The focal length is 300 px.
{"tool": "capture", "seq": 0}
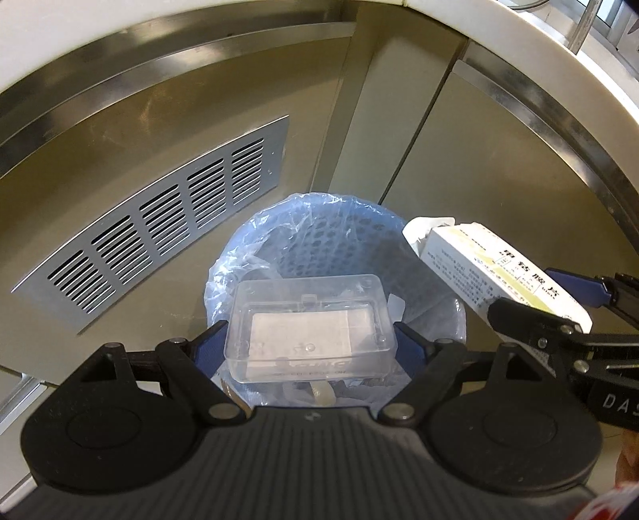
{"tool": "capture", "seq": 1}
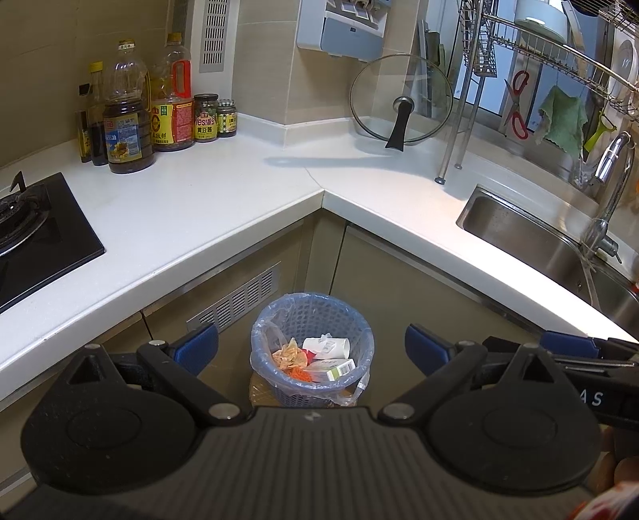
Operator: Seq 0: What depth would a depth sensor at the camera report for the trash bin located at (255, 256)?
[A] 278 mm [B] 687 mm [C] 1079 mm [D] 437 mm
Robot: A
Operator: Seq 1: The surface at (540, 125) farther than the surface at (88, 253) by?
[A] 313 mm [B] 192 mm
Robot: A
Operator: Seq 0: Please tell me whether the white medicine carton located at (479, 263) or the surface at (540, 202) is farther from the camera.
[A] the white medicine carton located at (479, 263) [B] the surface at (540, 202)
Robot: B
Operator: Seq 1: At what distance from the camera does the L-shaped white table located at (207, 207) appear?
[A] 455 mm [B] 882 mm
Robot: A
